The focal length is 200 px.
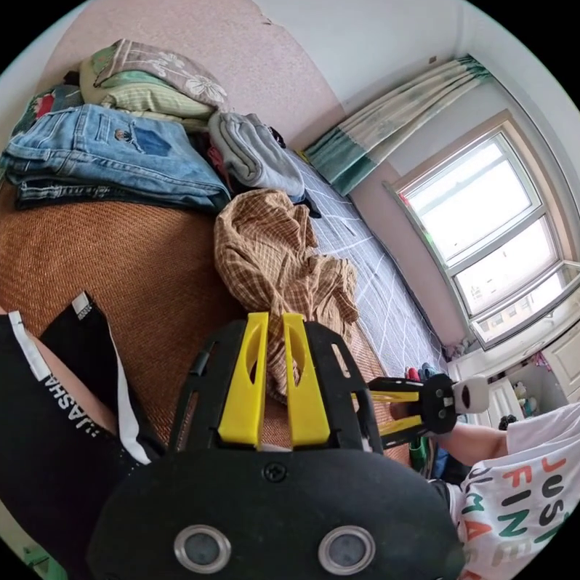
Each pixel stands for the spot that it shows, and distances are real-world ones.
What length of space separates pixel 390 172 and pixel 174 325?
2253 mm

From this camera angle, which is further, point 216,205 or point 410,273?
point 410,273

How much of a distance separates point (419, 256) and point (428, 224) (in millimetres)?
464

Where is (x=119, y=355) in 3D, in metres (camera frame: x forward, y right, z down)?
(0.160, -0.179, 0.063)

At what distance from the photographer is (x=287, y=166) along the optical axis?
1.751ft

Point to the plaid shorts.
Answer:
(275,265)

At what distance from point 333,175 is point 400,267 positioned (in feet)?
3.636

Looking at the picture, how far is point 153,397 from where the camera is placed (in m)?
0.166

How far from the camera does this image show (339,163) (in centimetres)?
163.7

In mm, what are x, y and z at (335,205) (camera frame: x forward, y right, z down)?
(1405, 329, -613)

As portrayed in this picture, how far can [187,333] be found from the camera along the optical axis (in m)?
0.234

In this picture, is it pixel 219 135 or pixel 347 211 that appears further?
pixel 347 211

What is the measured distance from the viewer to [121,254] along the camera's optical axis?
0.210 meters

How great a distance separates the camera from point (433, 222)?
6.241 ft

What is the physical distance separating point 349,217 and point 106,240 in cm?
158.7

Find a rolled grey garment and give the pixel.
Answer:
[254,152]

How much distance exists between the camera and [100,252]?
18.7 cm

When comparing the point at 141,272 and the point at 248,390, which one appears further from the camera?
the point at 141,272

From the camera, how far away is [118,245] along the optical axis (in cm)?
21.0
